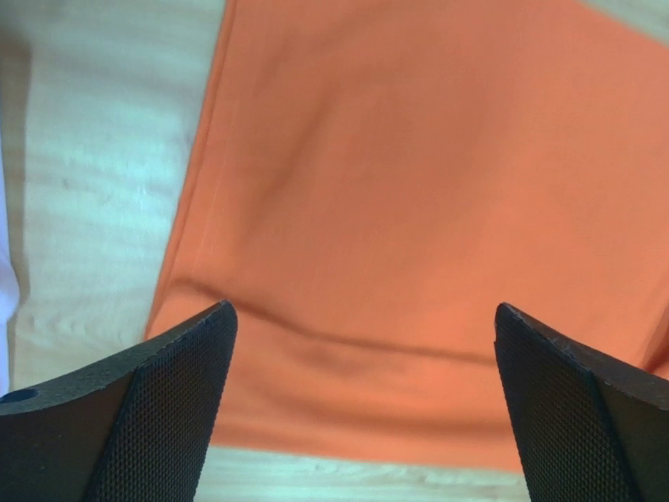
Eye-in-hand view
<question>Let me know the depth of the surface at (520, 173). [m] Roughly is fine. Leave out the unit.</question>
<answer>0.29</answer>
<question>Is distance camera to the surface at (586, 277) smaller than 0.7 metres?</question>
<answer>yes</answer>
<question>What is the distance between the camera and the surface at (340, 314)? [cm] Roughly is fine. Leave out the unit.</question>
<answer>30</answer>
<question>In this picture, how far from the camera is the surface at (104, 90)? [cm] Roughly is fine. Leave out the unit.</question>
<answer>24</answer>
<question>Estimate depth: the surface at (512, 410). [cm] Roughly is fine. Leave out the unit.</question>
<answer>12</answer>
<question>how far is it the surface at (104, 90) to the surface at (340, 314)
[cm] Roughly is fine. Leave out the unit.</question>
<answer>18</answer>
